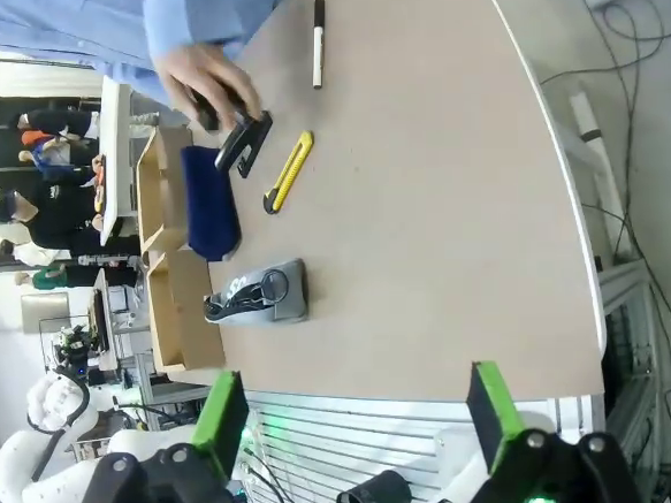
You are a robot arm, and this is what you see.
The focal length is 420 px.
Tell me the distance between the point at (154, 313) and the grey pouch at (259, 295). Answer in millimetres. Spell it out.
Five hundred eighteen millimetres.
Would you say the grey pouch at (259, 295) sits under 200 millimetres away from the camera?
Nope.
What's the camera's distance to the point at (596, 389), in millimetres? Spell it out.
Two hundred seventy-two millimetres.
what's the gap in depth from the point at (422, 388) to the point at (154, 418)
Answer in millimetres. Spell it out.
One thousand eight hundred thirty-two millimetres.
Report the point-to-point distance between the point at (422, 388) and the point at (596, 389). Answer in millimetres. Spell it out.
One hundred eighty-three millimetres.
